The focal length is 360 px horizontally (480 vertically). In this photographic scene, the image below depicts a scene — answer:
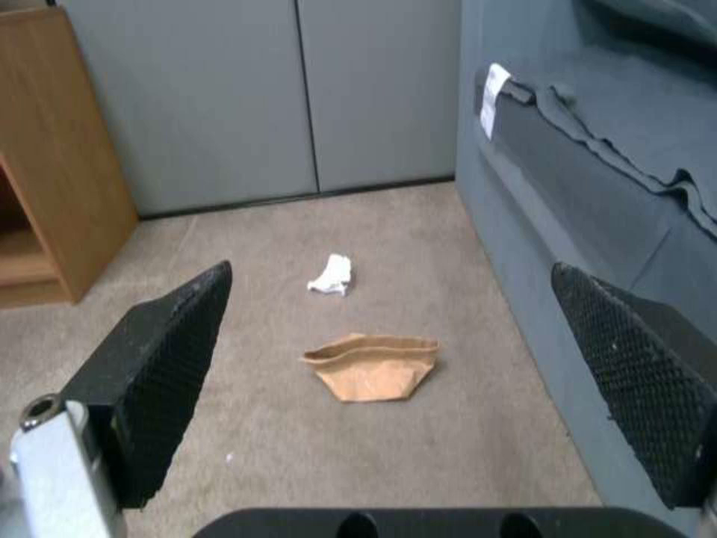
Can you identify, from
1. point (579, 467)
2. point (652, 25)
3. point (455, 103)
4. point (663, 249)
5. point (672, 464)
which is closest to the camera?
point (672, 464)

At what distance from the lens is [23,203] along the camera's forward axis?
0.723 meters

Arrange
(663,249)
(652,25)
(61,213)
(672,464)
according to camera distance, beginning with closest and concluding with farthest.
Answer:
(672,464) → (663,249) → (652,25) → (61,213)

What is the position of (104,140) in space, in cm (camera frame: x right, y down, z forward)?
(-69.0, -25.4, 96.0)

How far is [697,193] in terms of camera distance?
0.965 ft

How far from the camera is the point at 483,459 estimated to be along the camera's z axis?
49.8cm

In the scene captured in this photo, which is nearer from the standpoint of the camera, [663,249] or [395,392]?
[663,249]

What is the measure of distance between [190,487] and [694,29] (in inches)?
35.04

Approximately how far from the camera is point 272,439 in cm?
54.7

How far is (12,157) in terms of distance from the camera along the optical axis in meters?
0.696

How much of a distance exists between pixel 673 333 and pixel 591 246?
1.240ft

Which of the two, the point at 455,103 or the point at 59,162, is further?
the point at 455,103

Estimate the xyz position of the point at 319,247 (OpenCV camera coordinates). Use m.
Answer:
(-0.110, -0.037, 0.930)

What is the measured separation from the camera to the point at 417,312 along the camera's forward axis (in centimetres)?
72.2

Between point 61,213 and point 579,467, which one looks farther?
point 61,213

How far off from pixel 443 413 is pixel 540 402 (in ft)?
0.487

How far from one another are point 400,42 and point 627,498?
875 mm

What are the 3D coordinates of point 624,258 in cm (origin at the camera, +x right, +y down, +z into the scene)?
(26.1, -0.6, 36.1)

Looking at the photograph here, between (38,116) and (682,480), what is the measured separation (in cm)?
105.6

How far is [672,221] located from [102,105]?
1201 mm

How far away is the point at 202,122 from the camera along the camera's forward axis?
1.013 meters

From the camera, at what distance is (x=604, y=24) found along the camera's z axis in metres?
0.723

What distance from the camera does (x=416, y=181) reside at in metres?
1.143
